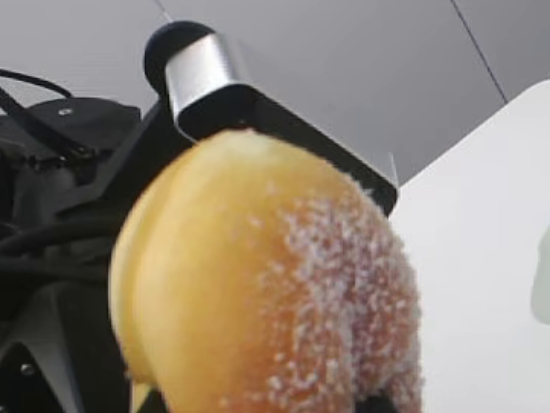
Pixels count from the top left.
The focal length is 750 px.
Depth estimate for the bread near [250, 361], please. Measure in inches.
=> Roughly 3 inches.
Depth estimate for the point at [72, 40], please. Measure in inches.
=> Roughly 46 inches.
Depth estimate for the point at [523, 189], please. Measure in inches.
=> Roughly 28 inches.
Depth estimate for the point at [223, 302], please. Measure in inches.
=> Roughly 3 inches.
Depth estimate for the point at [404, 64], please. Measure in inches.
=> Roughly 52 inches.
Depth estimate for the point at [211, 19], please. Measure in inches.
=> Roughly 48 inches.
